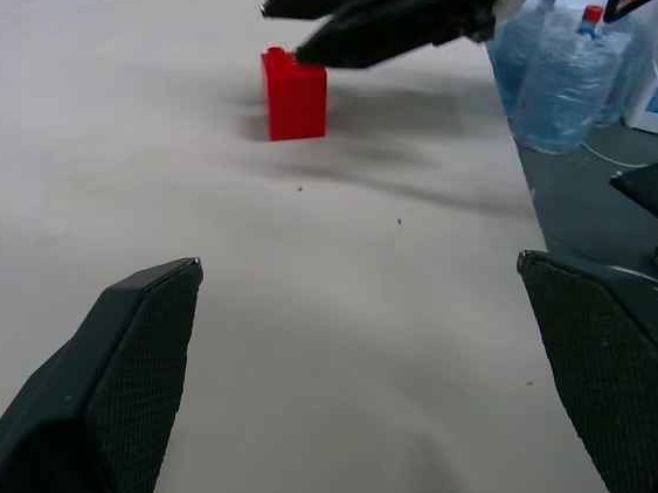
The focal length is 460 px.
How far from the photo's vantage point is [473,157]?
0.236 m

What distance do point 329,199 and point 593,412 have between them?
0.145 metres

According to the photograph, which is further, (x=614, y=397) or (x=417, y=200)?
(x=417, y=200)

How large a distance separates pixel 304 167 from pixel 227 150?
4.2cm

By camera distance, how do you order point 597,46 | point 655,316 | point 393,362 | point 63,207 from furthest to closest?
point 597,46 → point 63,207 → point 393,362 → point 655,316

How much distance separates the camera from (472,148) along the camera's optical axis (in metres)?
0.242

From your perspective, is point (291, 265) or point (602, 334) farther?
point (291, 265)

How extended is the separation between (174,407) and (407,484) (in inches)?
2.56

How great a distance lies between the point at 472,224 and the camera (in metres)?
0.195

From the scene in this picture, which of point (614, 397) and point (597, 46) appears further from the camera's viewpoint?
point (597, 46)

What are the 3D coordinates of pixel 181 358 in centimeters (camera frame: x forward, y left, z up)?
(8.7, 2.8, -2.1)

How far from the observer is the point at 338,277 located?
0.548ft

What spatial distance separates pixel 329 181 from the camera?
215 mm

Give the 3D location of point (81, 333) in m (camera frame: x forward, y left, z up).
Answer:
(0.066, 0.036, -0.013)

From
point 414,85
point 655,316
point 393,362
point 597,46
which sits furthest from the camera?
point 597,46

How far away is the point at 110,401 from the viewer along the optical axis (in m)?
0.060

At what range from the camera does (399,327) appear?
15.1 cm

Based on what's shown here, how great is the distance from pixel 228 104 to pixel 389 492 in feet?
0.734

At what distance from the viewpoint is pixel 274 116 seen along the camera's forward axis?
237 millimetres

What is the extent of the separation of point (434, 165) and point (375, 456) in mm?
151

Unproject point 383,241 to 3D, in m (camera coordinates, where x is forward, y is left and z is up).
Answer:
(0.185, -0.022, 0.002)

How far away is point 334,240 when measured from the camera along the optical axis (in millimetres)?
183
